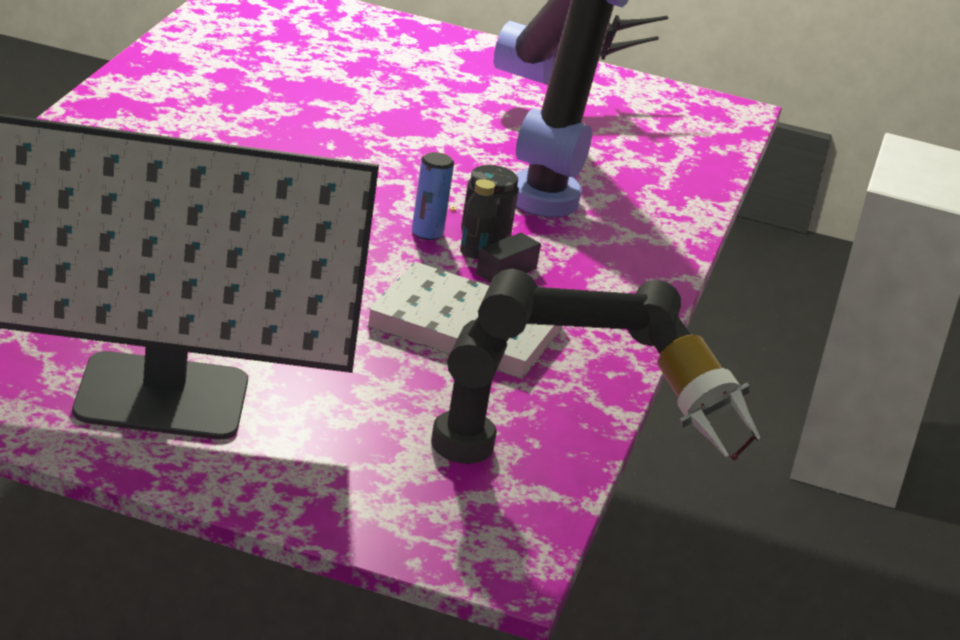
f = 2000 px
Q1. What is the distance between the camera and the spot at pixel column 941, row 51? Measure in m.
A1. 5.18 meters

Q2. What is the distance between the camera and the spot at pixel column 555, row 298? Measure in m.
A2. 2.60 meters

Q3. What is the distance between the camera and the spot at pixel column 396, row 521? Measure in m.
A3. 2.54 meters

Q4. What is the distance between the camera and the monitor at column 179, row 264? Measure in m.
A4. 2.60 meters

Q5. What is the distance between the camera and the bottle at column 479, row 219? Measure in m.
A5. 3.13 meters

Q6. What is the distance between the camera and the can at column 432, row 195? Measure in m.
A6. 3.15 meters

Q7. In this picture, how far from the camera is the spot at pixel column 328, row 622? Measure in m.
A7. 3.80 meters

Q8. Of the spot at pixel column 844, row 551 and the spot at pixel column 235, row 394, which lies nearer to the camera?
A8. the spot at pixel column 235, row 394

